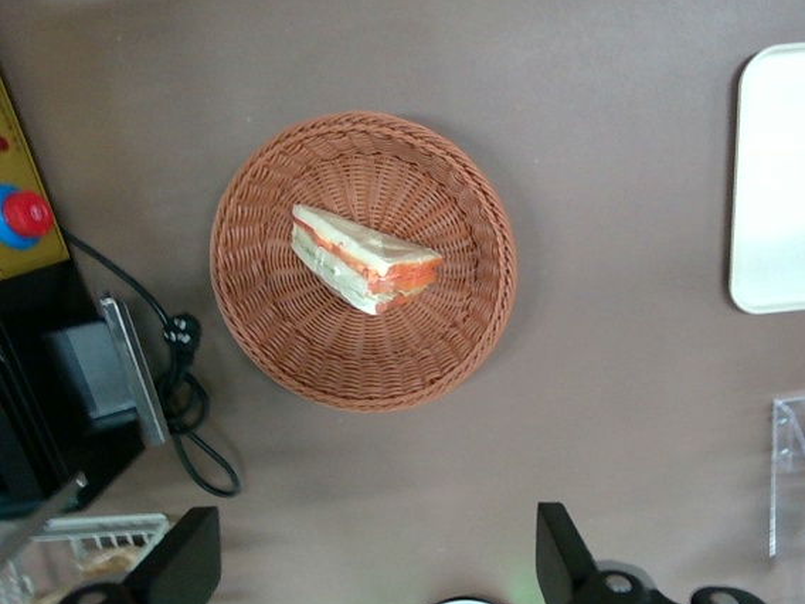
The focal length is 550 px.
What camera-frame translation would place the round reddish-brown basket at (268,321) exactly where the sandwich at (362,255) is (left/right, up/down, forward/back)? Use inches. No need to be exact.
4 inches to the right, then 2 inches up, then 2 inches back

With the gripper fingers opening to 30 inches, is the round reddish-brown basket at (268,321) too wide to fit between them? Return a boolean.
false

